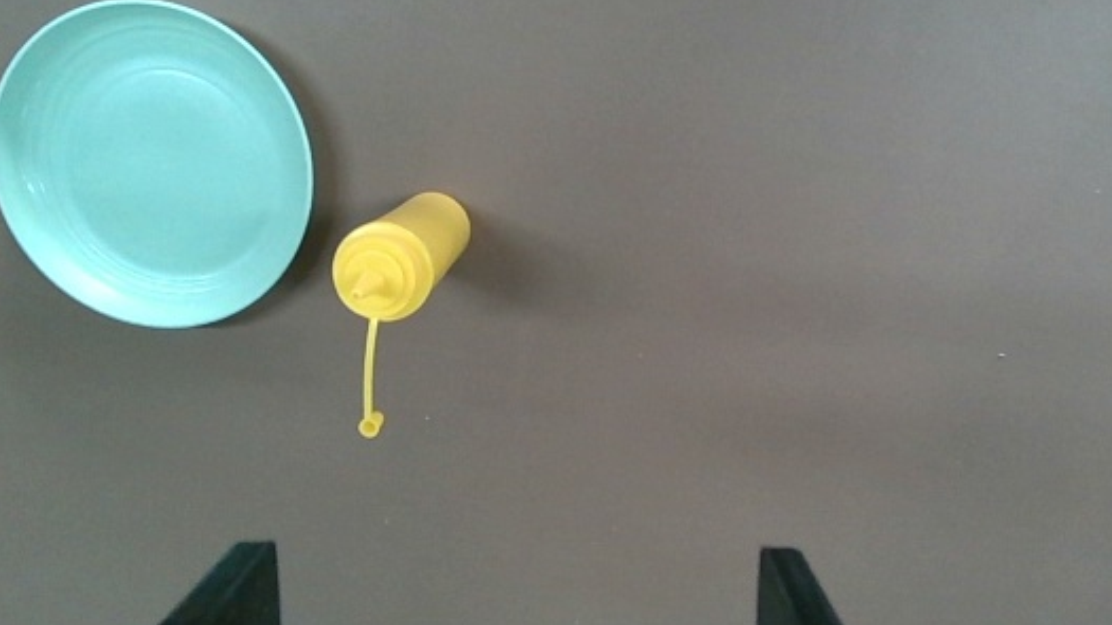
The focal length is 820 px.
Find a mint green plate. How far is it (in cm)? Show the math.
Location: (147, 145)
Edge pixels: (0, 87), (301, 237)
Size in the image = sqrt((301 - 0)**2 + (237 - 87)**2) = 336 px
Actual size ~ 19.7 cm
Distance = focal length * actual size / size in the image = 820 * 19.7 / 336 = 48.1 cm
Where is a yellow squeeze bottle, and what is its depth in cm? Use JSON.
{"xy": [392, 261], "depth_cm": 37.0}
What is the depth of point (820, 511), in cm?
55.9
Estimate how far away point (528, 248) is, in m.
0.52
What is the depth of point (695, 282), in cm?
52.5
